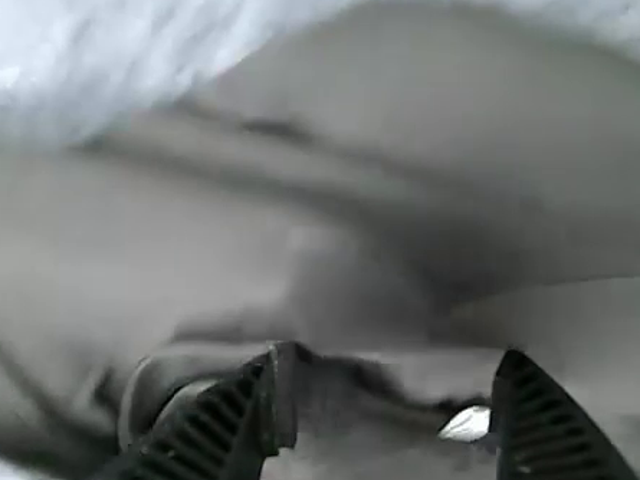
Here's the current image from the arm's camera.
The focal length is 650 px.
Operator: I'd like the distance from the camera to the spot at pixel [548, 23]. No need to be exact.
Robot: The camera is 0.14 metres from the spot at pixel [548, 23].
Operator: please estimate depth for the spot at pixel [196, 236]
No need to be exact.
Robot: Close to 0.15 metres.
Operator: Tell me how far into the scene the spot at pixel [101, 10] sits, measured from the camera. No need to be exact.
Robot: The spot at pixel [101, 10] sits about 0.14 metres away.
Operator: Please report the distance between the lens and the spot at pixel [102, 322]. No need to be exact.
Robot: About 0.15 metres from the camera.
Operator: Distance of the spot at pixel [611, 257] from the lens? No need to be exact.
Robot: The spot at pixel [611, 257] sits about 0.15 metres away.
Operator: Estimate the distance from the camera to the spot at pixel [138, 352]. No need to be exact.
Robot: 0.16 metres, roughly.
